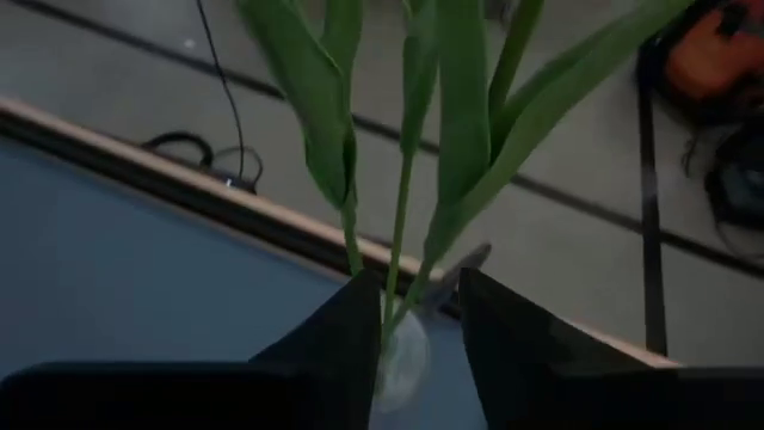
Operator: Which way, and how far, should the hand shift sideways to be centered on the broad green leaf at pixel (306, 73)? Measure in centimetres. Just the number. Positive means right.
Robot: -4
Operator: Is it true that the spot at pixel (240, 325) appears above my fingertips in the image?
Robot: No
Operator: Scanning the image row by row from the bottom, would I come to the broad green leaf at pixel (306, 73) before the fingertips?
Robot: No
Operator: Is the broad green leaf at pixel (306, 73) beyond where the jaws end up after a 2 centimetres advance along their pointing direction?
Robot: Yes
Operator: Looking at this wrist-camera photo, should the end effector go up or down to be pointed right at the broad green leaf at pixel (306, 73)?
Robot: up
